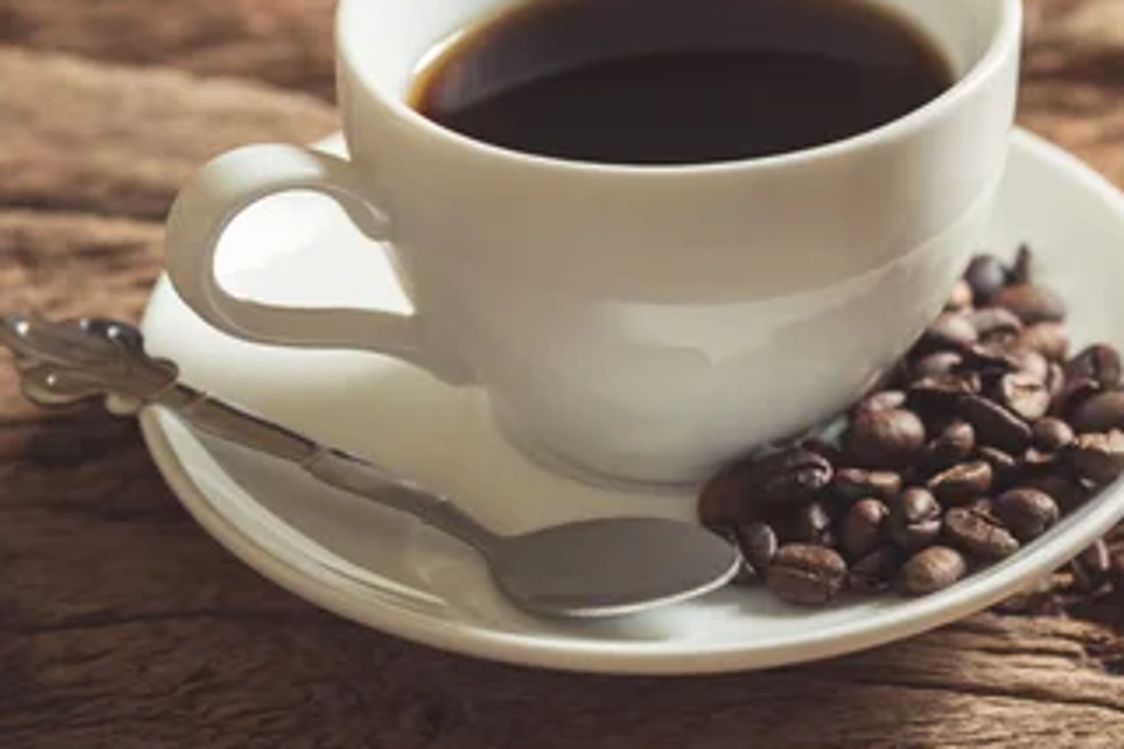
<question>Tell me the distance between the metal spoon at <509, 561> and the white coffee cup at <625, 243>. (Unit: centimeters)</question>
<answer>~4.3 cm</answer>
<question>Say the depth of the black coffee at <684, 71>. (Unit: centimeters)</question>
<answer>~52.3 cm</answer>
